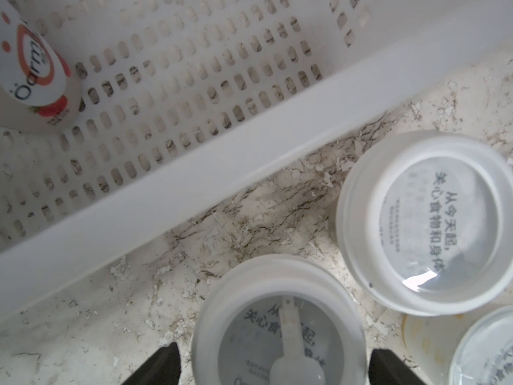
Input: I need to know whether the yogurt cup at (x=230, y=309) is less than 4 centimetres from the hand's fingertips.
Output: yes
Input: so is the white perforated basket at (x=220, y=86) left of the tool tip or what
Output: yes
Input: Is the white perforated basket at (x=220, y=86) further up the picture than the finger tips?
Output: yes
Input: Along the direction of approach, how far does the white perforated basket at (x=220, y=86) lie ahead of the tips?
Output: 4.7 inches
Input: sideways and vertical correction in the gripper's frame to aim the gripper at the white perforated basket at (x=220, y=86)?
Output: 1.4 inches to the left, 3.5 inches up
